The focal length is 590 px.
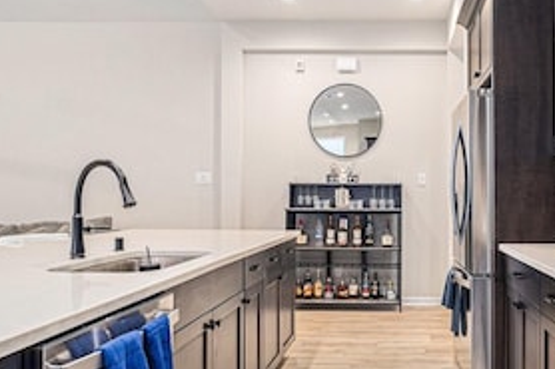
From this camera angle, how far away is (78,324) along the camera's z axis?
1.37 meters

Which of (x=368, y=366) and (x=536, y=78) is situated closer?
(x=536, y=78)

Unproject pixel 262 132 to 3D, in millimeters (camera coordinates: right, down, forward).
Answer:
(-112, -528, 6182)

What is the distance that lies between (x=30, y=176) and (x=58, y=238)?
356 centimetres

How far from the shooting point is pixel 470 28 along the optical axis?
13.5 ft

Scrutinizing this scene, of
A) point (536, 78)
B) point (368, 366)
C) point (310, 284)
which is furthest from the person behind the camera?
point (310, 284)

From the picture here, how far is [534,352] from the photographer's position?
7.64 feet

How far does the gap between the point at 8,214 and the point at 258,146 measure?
266cm

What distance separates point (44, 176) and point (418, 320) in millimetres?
4085

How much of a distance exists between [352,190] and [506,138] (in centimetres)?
300

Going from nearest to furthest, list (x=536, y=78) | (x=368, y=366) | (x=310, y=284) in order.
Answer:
(x=536, y=78)
(x=368, y=366)
(x=310, y=284)

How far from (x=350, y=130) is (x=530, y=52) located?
300cm

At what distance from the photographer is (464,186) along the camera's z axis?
3.35 m

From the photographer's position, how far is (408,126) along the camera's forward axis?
589 centimetres

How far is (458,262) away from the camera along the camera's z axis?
3.51 m

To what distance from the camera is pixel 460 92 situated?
210 inches

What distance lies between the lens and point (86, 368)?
1.30 metres

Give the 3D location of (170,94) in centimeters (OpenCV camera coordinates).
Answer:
(-103, -91, 634)

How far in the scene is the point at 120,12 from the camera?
6.32m

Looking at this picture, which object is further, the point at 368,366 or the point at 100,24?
the point at 100,24

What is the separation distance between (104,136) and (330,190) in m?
2.40

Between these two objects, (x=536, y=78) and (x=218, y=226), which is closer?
(x=536, y=78)

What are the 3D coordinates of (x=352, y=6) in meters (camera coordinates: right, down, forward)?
(0.71, -1.63, 5.41)
